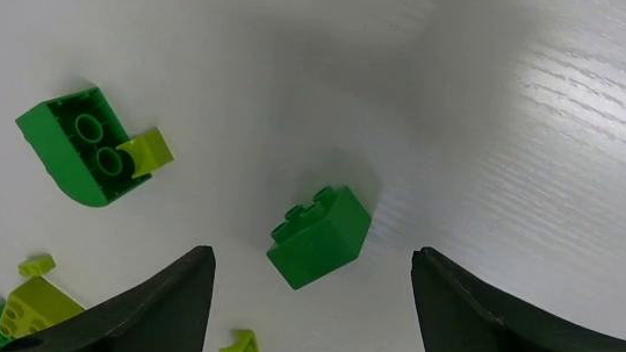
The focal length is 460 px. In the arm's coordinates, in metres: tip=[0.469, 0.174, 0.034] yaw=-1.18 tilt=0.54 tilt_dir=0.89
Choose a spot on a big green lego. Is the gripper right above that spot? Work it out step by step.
Big green lego: pixel (321, 236)
Where the gripper would land: (326, 228)
Gap right in the picture ≈ -0.002 m
Gap up in the picture ≈ -0.003 m
Picture right, in the arm's axes = (cos(yaw), sin(yaw)) = (cos(-1.18), sin(-1.18)) = (0.381, -0.925)
Picture up, in the arm's axes = (-sin(yaw), cos(yaw)) = (0.925, 0.381)
Move = gap right × picture right + gap up × picture up = -0.002 × (0.381, -0.925) + (-0.003) × (0.925, 0.381) = (-0.004, 0.001) m
Target = tip + move = (0.469, 0.174) + (-0.004, 0.001) = (0.465, 0.175) m
Distance to move = √((-0.004)² + 0.001²) = 0.004 m
Lined up (within 0.02 m)? 0.004 < 0.02, so yes
